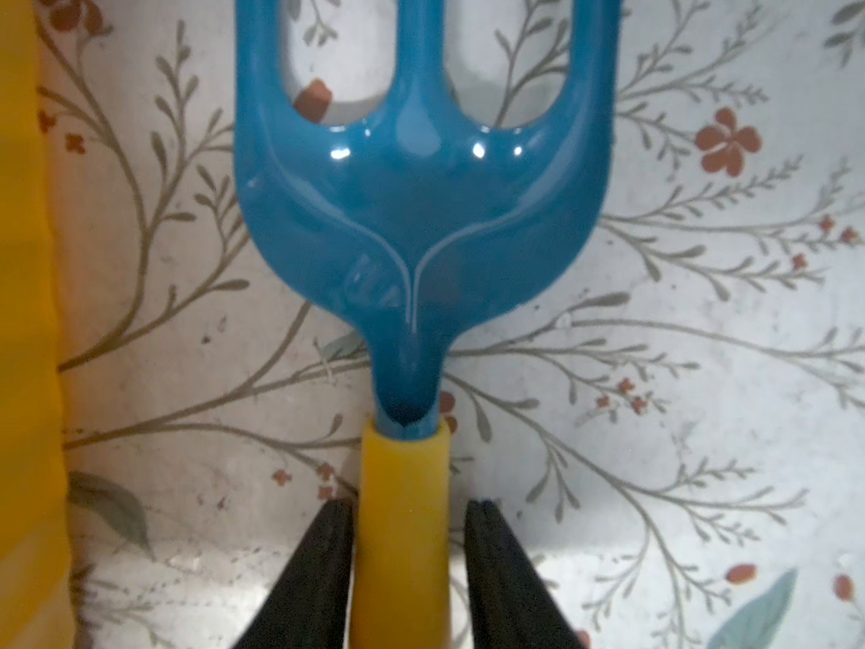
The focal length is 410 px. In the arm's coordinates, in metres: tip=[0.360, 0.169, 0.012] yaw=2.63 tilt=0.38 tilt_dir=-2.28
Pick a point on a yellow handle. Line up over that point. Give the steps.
Yellow handle: at (417, 579)
Where the gripper would land: (418, 524)
Error right in the picture ≈ -0.001 m
Error up in the picture ≈ -0.002 m
Picture right, in the arm's axes = (cos(yaw), sin(yaw)) = (cos(2.63), sin(2.63)) = (-0.872, 0.490)
Picture up, in the arm's axes = (-sin(yaw), cos(yaw)) = (-0.490, -0.872)
Move = error right × picture right + error up × picture up = -0.001 × (-0.872, 0.490) + (-0.002) × (-0.490, -0.872) = (0.002, 0.001) m
Goal = tip + move = (0.360, 0.169) + (0.002, 0.001) = (0.362, 0.170) m
Distance to move = √(0.002² + 0.001²) = 0.002 m
Lined up before the move (within 0.02 m)? 0.002 < 0.02, so yes
